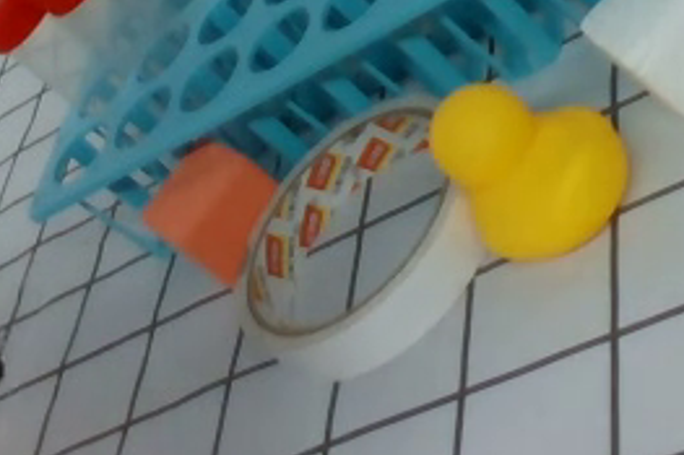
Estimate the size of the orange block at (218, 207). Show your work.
True size ≈ 3.4 cm
Opposite edges: (185, 253), (253, 161)
Size in pixels = √((253 - 185)² + (253 - 161)²) = 114 px
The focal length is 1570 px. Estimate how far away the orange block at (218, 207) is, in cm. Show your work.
Depth = focal length × true size / size in pixels = 1570 × 3.4 / 114 = 46.8 cm
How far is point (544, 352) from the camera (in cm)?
37.9
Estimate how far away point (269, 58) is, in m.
0.486
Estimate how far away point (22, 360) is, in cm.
55.1
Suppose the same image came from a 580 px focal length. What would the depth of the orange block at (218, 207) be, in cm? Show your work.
Depth = focal length × true size / size in pixels = 580 × 3.4 / 114 = 17.3 cm
